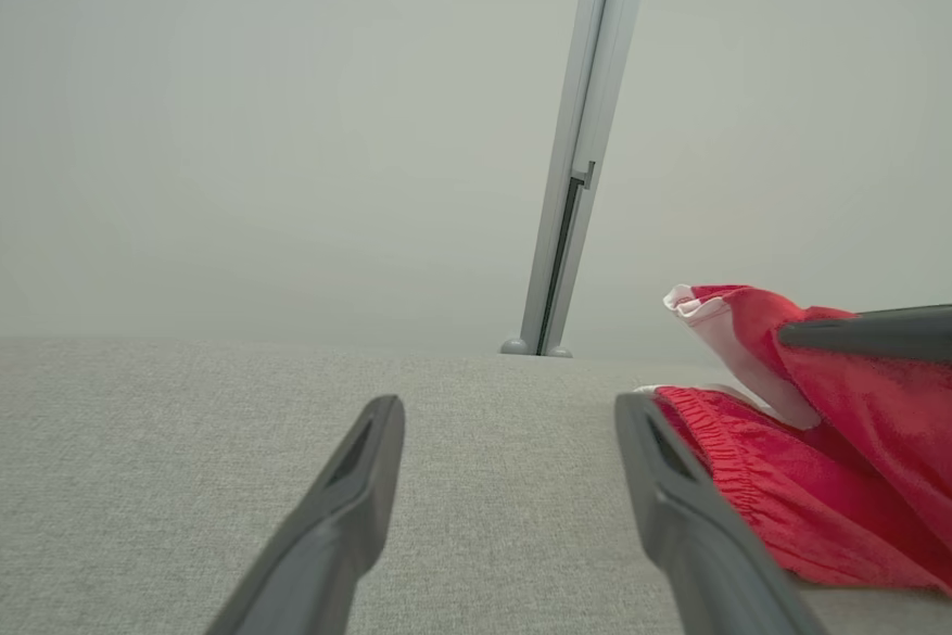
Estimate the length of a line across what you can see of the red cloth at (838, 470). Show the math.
Physical size ≈ 11.3 cm
Edge pixels: (809, 579), (869, 359)
Size in pixels = √((869 − 809)² + (579 − 359)²) = 228 px
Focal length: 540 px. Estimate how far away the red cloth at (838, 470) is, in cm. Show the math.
Depth = focal length × physical size / size in pixels = 540 × 11.3 / 228 = 26.8 cm
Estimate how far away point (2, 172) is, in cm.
59.9
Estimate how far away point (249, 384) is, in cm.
36.1
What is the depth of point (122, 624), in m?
0.198
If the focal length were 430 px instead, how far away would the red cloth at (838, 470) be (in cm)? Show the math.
Depth = focal length × physical size / size in pixels = 430 × 11.3 / 228 = 21.3 cm
